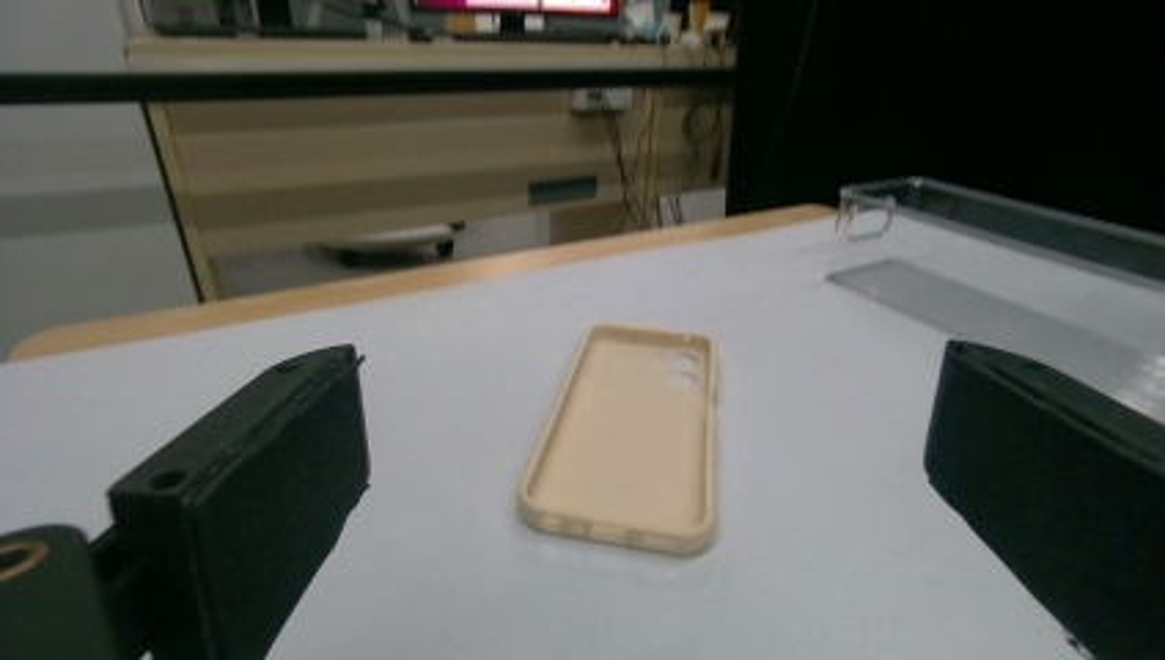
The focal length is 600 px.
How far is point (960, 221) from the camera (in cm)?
46.5
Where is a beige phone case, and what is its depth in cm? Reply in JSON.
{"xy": [619, 471], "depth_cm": 27.3}
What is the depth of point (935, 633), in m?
0.202
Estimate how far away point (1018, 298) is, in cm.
44.4
